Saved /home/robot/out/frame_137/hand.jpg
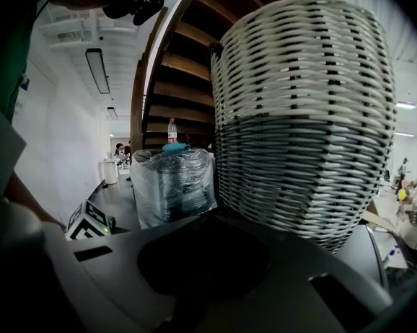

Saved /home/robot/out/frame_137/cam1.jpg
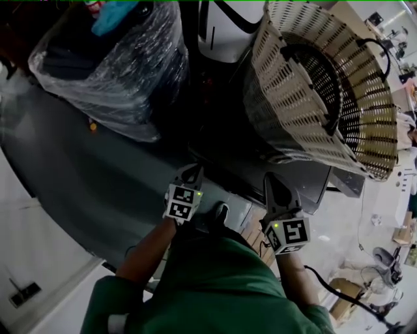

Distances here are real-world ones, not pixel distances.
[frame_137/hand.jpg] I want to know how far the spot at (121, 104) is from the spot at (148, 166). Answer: 386.1 centimeters
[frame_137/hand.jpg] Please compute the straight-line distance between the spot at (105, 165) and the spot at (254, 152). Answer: 460.0 centimeters
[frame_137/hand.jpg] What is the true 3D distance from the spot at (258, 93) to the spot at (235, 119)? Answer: 4.8 centimeters
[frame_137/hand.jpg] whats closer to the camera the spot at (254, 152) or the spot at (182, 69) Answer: The spot at (254, 152)
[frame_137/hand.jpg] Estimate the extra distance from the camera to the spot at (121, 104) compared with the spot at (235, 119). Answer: 253.8 centimeters
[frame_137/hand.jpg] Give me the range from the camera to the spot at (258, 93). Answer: 10.3 centimeters
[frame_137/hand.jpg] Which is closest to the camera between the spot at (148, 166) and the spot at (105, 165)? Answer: The spot at (148, 166)
